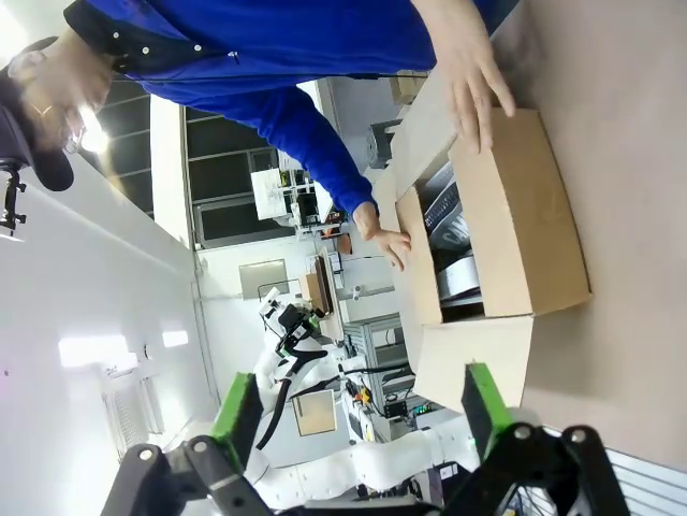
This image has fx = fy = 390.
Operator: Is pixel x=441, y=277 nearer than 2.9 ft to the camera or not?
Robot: yes
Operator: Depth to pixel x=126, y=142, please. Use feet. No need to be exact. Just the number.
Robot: 15
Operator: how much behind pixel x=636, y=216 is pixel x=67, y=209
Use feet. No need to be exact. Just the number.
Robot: 7
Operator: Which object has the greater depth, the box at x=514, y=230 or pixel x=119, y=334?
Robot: pixel x=119, y=334
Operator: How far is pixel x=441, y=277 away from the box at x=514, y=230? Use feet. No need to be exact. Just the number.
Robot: 1
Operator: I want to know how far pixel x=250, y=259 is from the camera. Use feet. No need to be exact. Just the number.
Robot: 17
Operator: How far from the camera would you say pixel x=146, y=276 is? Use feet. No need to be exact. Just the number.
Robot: 12
